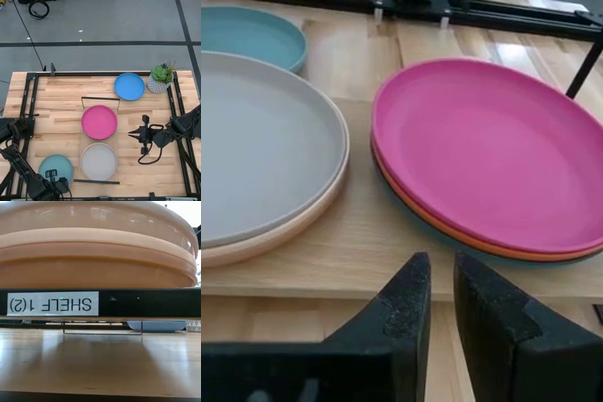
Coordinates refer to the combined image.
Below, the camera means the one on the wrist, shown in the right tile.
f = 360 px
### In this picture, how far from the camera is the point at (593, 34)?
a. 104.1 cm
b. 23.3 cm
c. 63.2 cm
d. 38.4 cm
c

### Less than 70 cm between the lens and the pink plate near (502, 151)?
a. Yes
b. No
a

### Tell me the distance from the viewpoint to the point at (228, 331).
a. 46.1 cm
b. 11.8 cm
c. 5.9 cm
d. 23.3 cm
d

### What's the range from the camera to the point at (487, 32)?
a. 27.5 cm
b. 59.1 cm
b

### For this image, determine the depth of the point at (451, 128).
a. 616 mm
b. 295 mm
b

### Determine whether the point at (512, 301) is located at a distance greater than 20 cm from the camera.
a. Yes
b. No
b

